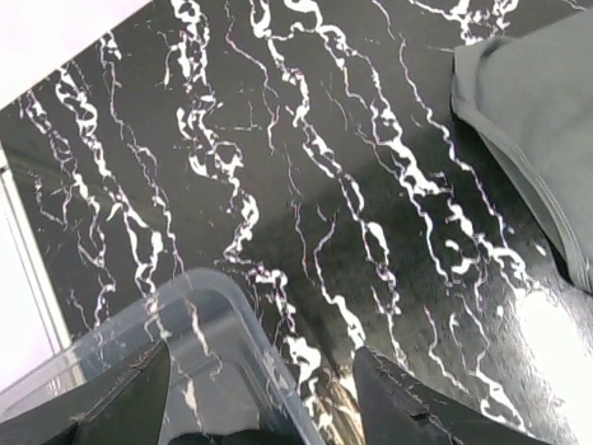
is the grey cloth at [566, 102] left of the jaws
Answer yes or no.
no

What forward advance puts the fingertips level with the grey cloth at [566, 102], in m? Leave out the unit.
0.300

